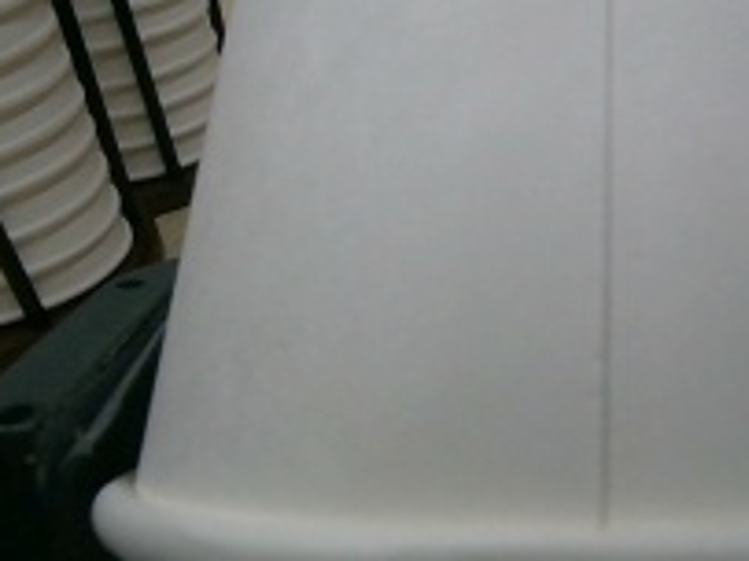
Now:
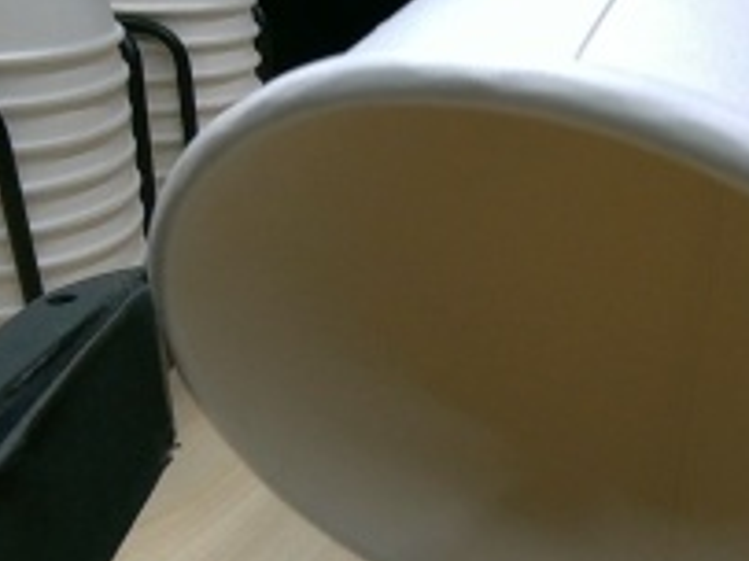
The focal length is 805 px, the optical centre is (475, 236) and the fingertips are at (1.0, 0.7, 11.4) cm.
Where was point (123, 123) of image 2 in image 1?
[50, 35]
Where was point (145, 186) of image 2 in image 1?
[92, 99]
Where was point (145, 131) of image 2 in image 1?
[79, 40]
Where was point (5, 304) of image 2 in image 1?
out of view
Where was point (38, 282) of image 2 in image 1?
out of view
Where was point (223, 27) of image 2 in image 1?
out of view
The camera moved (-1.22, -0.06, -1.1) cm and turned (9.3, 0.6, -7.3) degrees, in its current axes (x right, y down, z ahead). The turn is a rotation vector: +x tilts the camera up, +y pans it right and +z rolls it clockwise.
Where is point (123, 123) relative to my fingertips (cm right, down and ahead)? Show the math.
Match in image 1: (50, 35)
Lens distortion: small
Corrected for the turn = (50, 35) rotated by (-9.3, -0.6, 7.3) degrees = (73, 118)
Disparity in x = 73 - 123 = -50 px
Pixels from centre = 73 - 475 = -402 px
Depth = (focal length · move right - pixels from centre · move ahead) / disparity = (805 · (-1.22) - (-402) · (-1.1)) / (-50) = (-982.1 - 442.2) / (-50) = -1424.3 / (-50) = 28.5 cm
Right of the camera = (x - centre x) · depth / focal length = (123 - 475) · 28.5 / 805 = -12.5 cm
Down from the camera = (y - centre y) · depth / focal length = (123 - 236) · 28.5 / 805 = -4.0 cm
Offset = (right, down, depth) - fingertips = (-12.5, -4.0, 28.5) - (1.0, 0.7, 11.4) = (-13.5, -4.7, 17.1) cm
Between the fingers? no
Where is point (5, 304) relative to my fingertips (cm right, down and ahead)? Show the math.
Match in image 1: out of view, so can't triangulate
Depth ≈ 25.9 cm
Right of the camera ≈ -15.3 cm
Down from the camera ≈ 2.2 cm
Offset = (right, down, depth) - fingertips = (-15.3, 2.2, 25.9) - (1.0, 0.7, 11.4) = (-16.3, 1.5, 14.5) cm
Between the fingers? no
